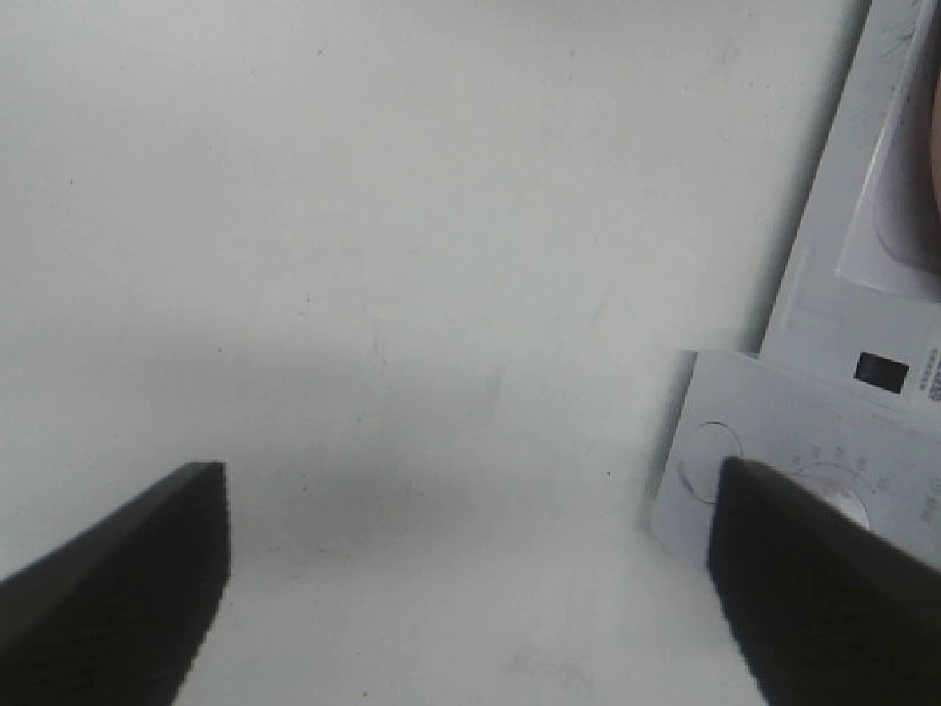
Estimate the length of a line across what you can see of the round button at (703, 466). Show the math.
Real size ≈ 3.3 cm
Endpoints: (690, 491), (726, 425)
Apparent size = √((726 - 690)² + (491 - 425)²) = 75 px
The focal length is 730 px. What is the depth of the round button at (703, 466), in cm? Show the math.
Distance = focal length × real size / apparent size = 730 × 3.3 / 75 = 32.1 cm
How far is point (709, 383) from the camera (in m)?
0.323
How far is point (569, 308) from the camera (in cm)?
33.4
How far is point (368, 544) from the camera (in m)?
0.320
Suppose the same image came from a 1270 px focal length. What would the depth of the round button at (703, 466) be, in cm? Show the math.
Distance = focal length × real size / apparent size = 1270 × 3.3 / 75 = 55.9 cm
